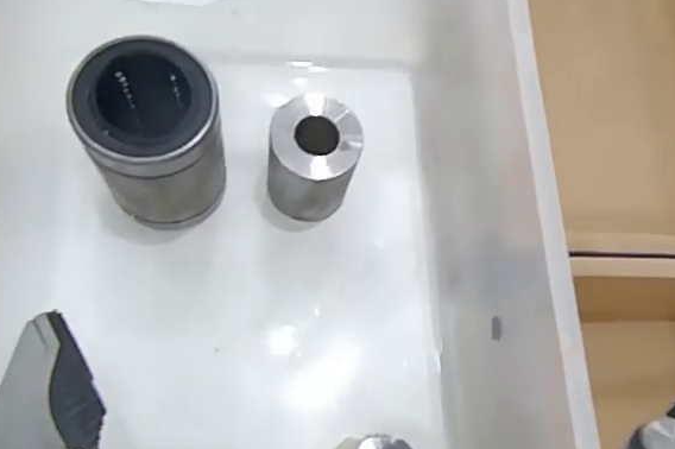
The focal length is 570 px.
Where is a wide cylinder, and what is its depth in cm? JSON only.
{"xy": [142, 101], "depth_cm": 22.7}
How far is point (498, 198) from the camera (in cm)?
21.9
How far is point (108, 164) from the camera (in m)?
0.198
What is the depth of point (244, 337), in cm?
25.5
